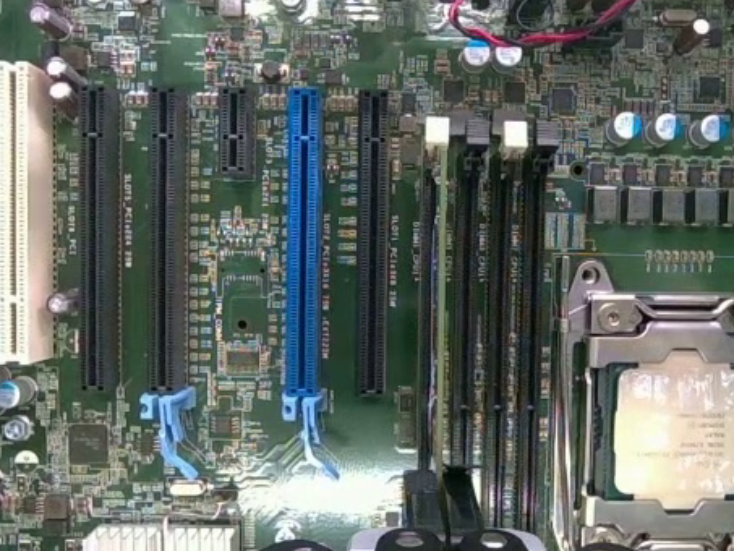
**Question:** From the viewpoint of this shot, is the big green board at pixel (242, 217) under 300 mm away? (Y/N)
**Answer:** Y

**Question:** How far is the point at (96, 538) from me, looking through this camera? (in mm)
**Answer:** 192 mm

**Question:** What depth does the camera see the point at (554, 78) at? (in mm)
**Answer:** 193 mm

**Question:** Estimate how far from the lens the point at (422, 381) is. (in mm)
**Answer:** 195 mm

